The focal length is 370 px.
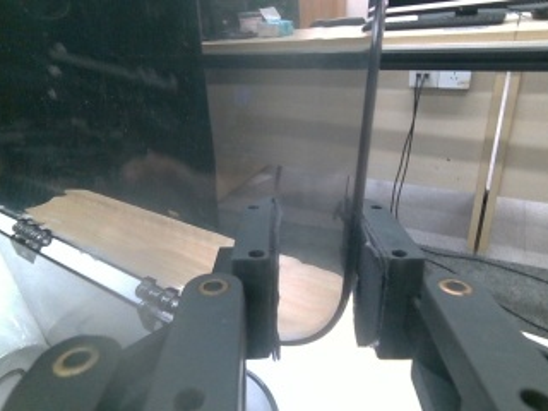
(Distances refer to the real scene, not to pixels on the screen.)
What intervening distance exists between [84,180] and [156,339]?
14.5 centimetres

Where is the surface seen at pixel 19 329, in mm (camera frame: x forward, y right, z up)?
(250, -170, -83)

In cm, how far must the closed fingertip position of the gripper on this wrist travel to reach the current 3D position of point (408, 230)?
150.5

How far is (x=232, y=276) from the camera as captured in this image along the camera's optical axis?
0.072m

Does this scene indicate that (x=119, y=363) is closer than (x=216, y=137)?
Yes

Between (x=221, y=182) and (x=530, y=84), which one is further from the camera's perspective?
(x=530, y=84)

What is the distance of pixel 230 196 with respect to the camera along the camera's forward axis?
12.2cm

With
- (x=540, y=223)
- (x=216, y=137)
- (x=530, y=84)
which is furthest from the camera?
(x=540, y=223)

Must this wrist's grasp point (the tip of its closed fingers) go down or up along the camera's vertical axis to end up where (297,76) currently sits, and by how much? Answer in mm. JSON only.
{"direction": "up", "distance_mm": 37}

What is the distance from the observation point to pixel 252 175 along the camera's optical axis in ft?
0.358

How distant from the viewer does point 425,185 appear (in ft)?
4.177

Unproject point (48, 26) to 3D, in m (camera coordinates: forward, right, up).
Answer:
(0.156, -0.095, 0.075)

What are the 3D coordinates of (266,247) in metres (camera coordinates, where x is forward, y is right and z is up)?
(0.079, -0.002, -0.009)

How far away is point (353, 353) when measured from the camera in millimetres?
221

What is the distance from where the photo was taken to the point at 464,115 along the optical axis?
110.7 cm

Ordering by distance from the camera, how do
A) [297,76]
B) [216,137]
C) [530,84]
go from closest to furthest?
[297,76]
[216,137]
[530,84]

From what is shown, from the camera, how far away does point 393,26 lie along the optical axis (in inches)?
51.39

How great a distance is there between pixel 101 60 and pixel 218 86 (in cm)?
6.9

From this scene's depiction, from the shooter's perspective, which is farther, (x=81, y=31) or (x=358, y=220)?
(x=81, y=31)

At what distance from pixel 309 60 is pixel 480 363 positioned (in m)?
0.068

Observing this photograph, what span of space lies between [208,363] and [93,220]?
0.514ft

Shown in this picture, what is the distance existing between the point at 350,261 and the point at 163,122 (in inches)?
3.37

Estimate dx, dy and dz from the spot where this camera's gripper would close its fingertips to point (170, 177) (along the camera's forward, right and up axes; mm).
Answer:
(36, -51, 18)

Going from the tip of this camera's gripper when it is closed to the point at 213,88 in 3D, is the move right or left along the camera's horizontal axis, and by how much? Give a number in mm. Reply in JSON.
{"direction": "left", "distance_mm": 28}

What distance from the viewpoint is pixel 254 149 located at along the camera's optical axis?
0.342 ft

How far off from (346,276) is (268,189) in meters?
0.032

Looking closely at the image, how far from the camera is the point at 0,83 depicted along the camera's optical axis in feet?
0.615
